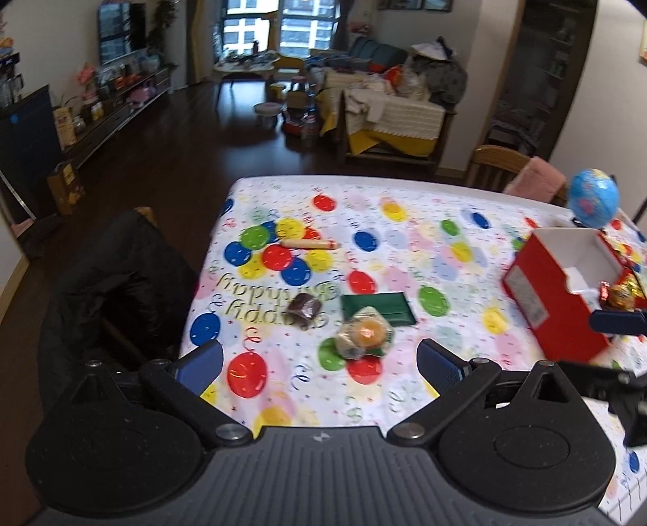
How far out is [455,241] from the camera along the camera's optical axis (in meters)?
0.494

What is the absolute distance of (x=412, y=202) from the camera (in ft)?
1.835

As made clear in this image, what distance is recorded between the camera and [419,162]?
208.1 cm

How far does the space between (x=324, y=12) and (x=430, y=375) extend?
5.079 meters

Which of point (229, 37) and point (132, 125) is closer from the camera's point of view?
point (132, 125)

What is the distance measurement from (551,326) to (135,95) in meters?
3.770

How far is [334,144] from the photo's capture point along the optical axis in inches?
86.29

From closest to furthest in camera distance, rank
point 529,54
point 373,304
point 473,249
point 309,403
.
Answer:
point 309,403 < point 373,304 < point 473,249 < point 529,54

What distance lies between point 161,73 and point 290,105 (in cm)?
196.9

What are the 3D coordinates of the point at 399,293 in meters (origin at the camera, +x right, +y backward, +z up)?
(0.104, -0.391, -0.031)

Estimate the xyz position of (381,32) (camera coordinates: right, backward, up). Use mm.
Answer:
(790, -2977, 3067)

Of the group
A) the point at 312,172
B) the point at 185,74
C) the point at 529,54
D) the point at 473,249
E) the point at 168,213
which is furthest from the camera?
the point at 185,74

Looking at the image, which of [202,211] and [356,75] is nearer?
[202,211]

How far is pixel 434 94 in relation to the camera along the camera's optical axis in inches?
70.15

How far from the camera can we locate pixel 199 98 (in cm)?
318.1

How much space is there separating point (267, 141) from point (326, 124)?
0.652 meters

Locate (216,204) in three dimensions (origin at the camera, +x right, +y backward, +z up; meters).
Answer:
(-0.618, -1.690, 0.383)

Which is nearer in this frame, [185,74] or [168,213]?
[168,213]

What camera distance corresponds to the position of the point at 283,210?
0.496 m

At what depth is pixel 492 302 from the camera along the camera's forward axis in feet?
1.331

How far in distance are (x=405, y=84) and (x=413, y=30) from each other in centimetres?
112.5

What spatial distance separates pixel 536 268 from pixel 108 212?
6.756ft

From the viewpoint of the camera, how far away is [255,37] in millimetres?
3508
